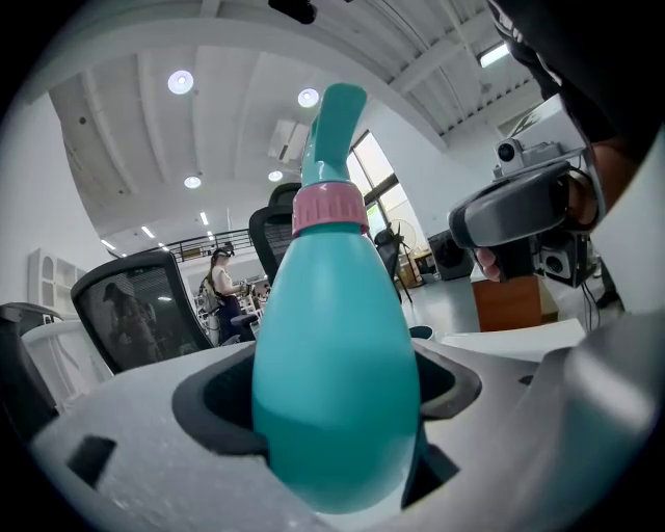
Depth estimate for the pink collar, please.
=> 8.7 cm
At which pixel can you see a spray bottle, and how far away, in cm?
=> (333, 364), 6.2 cm
